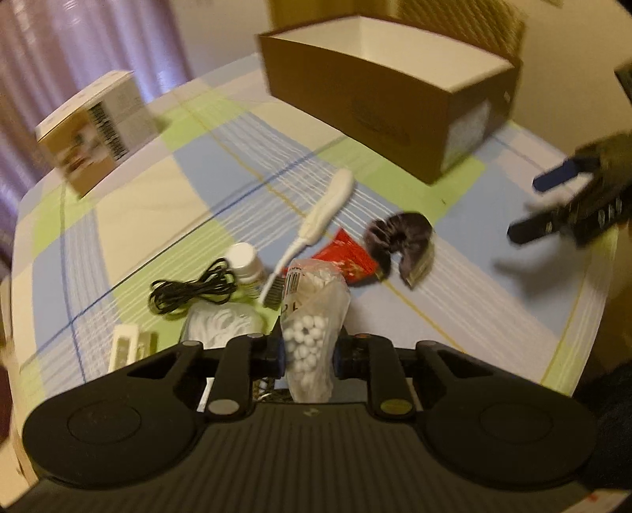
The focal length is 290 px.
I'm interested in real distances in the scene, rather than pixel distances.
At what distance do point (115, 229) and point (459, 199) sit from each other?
0.419 metres

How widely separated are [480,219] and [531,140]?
0.770ft

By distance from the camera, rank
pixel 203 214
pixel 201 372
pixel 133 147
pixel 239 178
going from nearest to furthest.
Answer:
pixel 201 372 → pixel 203 214 → pixel 239 178 → pixel 133 147

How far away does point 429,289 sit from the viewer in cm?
23.7

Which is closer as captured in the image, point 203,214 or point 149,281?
point 149,281

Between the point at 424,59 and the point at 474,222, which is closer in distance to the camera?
the point at 474,222

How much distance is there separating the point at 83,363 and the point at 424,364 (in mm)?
316

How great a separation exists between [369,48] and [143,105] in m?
0.453

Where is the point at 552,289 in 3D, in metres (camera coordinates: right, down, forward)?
(0.235, 0.037, 0.215)

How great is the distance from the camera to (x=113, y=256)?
297 millimetres

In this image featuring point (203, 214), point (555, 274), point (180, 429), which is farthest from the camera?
point (203, 214)

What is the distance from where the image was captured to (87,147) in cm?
33.9

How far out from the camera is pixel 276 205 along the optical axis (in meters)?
0.313

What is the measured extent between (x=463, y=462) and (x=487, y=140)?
1.404ft

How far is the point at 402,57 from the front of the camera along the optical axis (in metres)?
0.456

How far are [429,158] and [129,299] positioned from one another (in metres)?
0.346

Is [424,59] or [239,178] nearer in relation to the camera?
[239,178]

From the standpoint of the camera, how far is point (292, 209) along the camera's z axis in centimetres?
30.6

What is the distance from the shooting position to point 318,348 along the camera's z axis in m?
0.113

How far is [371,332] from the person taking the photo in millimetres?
222

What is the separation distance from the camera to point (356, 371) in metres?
0.098

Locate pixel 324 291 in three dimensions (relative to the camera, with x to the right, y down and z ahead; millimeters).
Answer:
(6, 18, 134)

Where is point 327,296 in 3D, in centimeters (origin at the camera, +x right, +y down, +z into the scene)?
(0.7, 2.0, 13.2)
